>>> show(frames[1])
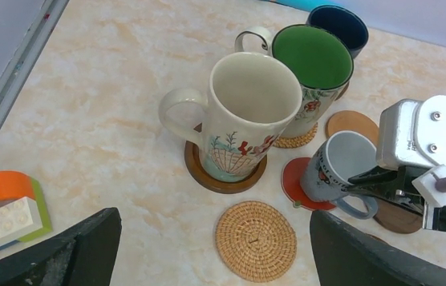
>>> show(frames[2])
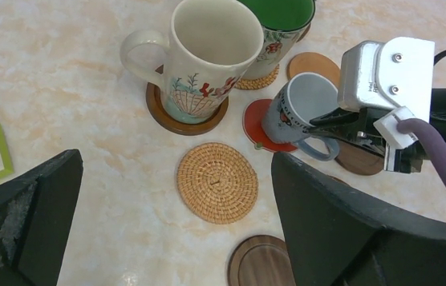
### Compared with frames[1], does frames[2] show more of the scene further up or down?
Down.

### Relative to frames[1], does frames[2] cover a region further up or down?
Down.

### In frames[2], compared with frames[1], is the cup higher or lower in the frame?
Higher.

